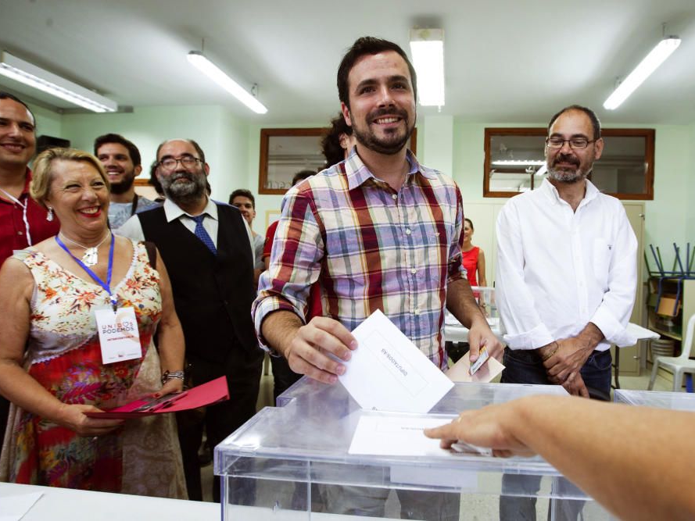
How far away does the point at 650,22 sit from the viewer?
3.50 m

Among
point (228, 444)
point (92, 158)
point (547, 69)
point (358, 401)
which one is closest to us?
point (228, 444)

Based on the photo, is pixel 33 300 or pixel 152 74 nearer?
pixel 33 300

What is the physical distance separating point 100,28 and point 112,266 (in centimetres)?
330

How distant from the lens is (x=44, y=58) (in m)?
4.39

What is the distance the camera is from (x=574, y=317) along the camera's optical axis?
5.48 ft

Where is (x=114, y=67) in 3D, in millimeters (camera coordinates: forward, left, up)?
(4530, 2441, 2023)

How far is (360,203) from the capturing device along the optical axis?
1186 millimetres

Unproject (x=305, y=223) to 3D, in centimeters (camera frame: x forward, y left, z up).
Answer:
(114, 11, 10)

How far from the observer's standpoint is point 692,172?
19.1 feet

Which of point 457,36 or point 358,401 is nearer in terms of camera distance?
point 358,401

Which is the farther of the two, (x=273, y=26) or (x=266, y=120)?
(x=266, y=120)

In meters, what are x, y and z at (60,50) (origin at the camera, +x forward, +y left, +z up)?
(4.18, 2.78, 2.04)

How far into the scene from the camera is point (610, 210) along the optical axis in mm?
1777

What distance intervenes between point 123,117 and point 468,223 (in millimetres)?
4758

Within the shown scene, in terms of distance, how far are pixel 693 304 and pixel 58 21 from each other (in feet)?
22.6

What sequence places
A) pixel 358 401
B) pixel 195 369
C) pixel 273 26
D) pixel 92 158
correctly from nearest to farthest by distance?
pixel 358 401
pixel 92 158
pixel 195 369
pixel 273 26

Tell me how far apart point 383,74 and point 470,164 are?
531 cm

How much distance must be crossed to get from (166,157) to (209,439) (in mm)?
1392

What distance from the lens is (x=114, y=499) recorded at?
0.89m

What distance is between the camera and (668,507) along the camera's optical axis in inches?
11.1

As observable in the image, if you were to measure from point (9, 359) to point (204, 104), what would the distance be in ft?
16.6

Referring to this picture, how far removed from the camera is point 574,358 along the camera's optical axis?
5.17 feet
